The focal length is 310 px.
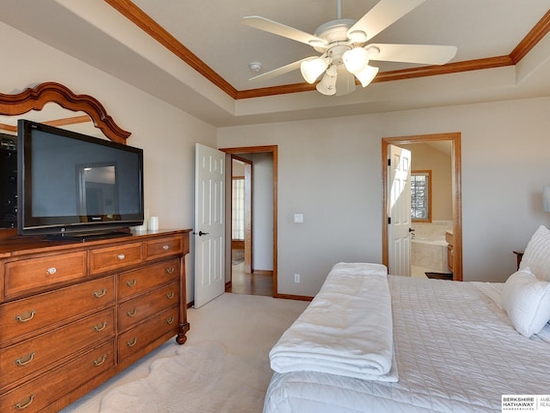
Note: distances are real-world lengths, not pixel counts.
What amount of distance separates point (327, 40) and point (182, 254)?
209cm

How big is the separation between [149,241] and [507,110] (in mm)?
4034

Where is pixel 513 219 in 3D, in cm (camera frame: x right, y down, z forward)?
(268, 14, 359)

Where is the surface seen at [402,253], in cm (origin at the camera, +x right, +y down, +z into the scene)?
(172, 64, 426)

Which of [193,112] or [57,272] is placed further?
[193,112]

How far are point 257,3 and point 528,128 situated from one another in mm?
3265

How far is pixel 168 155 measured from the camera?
3.49 m

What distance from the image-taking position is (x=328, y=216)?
4164 millimetres

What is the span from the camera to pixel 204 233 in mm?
3940

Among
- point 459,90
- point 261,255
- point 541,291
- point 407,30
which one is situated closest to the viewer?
point 541,291

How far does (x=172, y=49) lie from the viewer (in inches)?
106

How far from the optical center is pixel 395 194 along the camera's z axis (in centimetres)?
415

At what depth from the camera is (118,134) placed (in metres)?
2.72

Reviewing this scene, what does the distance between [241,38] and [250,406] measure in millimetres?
2783

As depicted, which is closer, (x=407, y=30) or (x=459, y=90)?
(x=407, y=30)

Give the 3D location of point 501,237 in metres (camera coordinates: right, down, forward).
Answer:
(2.57, 0.35, 3.62)

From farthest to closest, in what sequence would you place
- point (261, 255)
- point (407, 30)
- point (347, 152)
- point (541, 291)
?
point (261, 255) → point (347, 152) → point (407, 30) → point (541, 291)

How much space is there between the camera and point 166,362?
2.41 metres

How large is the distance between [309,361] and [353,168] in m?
3.22

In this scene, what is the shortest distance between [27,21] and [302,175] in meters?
3.16

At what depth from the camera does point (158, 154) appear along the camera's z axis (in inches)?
130

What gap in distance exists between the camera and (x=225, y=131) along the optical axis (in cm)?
457

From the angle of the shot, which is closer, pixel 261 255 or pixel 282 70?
pixel 282 70
